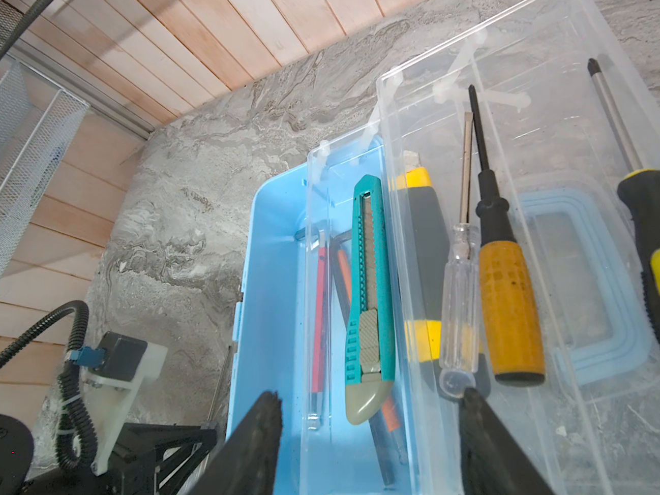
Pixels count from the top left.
> If the lens is focused on the teal cutter at column 371, row 352, should I tell the photographer to turn the focus nearer or farther to sharpen the black-and-yellow screwdriver at column 510, row 314?
Nearer.
> With fake shallow focus locked on the nearest part of the scene, which of the teal cutter at column 371, row 352 or the black-and-yellow screwdriver at column 510, row 314 would look softer?
The teal cutter.
> In the camera image, the teal cutter at column 371, row 352 is present on which side of the black-and-yellow screwdriver at column 510, row 314: left or right?
Left.
> Suppose you stand behind the camera facing the same way. Which shoulder, right or left, is the black-and-yellow screwdriver at column 510, row 314 farther from?
Left.
